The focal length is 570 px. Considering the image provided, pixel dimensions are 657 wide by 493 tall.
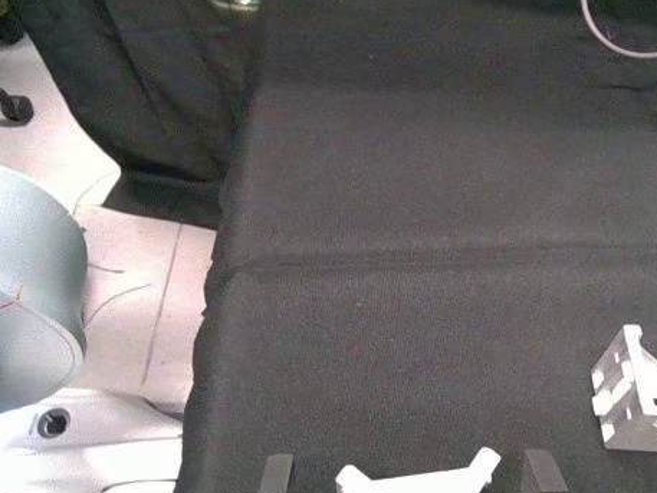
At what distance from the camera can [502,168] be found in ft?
1.001

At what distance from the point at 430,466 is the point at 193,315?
92.4 cm

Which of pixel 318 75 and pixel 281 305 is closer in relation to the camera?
pixel 281 305

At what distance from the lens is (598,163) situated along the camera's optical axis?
30.6 centimetres

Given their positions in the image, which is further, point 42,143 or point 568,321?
point 42,143

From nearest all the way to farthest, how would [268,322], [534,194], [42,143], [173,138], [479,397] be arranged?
[479,397]
[268,322]
[534,194]
[173,138]
[42,143]

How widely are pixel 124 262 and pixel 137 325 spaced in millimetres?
159

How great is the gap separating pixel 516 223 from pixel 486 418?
106mm

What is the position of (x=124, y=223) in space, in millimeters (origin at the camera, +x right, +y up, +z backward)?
(-432, 48, -1236)

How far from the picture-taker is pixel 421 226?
28.3 centimetres

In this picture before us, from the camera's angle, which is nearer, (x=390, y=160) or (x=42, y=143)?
(x=390, y=160)

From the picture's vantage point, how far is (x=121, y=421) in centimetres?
68.5

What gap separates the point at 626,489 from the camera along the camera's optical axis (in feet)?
0.665

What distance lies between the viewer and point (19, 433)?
689mm

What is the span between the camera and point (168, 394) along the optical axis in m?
0.988

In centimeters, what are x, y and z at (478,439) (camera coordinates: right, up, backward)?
(5.9, -7.6, -21.7)

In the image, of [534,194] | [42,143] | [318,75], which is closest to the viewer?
[534,194]

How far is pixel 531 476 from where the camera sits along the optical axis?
0.146 meters

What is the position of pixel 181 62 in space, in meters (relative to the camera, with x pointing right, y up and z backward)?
(-0.263, 0.332, -1.055)

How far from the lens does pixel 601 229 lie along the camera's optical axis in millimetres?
278

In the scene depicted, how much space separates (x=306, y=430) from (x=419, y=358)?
56 millimetres

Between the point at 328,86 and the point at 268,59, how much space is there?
1.91 inches

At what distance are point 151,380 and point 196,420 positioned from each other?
2.727 feet
